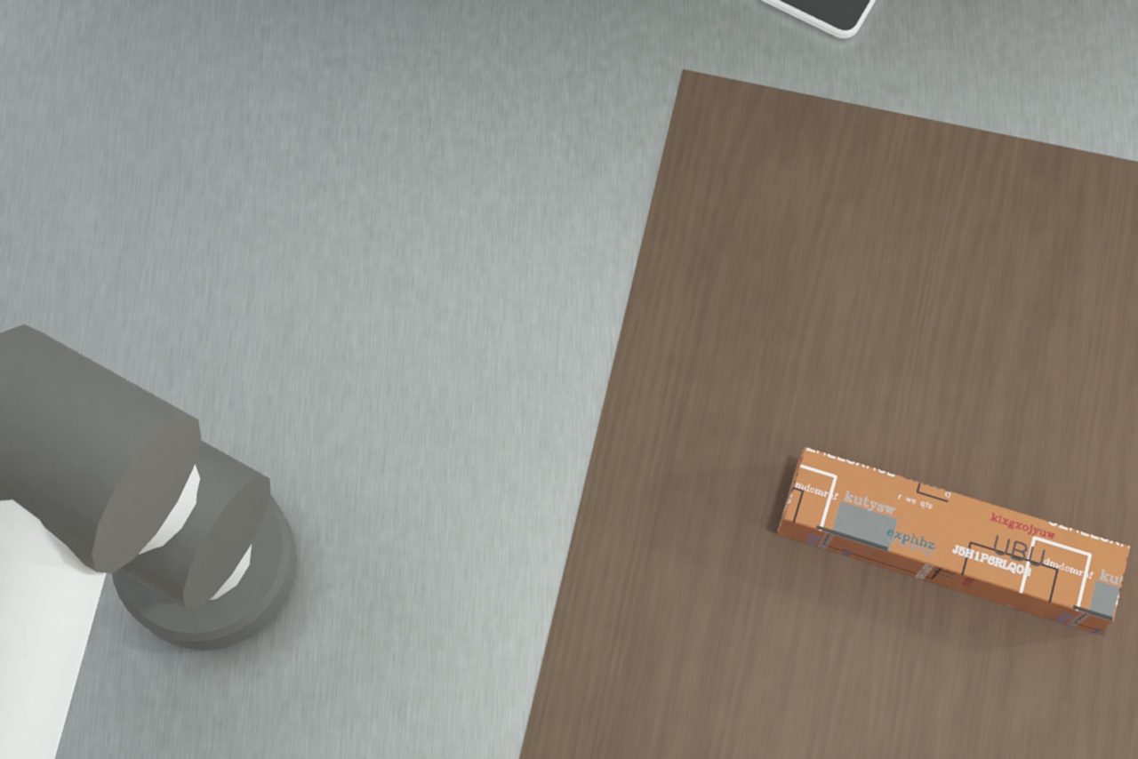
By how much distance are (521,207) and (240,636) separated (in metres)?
0.328

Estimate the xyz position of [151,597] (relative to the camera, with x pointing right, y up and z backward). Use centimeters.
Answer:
(-24.3, -12.7, -101.8)

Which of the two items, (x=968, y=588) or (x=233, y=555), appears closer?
(x=233, y=555)

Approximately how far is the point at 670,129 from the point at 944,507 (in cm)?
31.1

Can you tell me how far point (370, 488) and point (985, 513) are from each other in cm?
37.0

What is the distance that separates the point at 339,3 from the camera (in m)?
1.189

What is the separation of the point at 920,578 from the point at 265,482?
0.398 meters

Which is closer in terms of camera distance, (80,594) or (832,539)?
(80,594)

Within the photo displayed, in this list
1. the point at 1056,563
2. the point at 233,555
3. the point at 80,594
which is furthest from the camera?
the point at 1056,563

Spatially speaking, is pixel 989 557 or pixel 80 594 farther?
pixel 989 557

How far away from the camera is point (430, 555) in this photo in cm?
106.2

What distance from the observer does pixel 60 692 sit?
0.775m

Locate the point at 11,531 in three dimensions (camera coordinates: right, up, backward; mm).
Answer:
(-241, -65, -756)

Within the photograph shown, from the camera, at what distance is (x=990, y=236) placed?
113.0 cm

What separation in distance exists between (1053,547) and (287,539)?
44.9 centimetres

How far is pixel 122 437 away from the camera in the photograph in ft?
2.453

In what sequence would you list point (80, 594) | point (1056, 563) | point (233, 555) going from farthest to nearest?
point (1056, 563), point (233, 555), point (80, 594)

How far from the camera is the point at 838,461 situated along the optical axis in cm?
104.1

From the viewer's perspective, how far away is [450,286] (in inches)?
44.12

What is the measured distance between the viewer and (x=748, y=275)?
112.1cm

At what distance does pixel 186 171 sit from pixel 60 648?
1.504 ft

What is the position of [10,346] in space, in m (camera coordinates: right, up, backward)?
(-0.245, 0.015, -0.768)

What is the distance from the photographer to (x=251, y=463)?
1082 millimetres
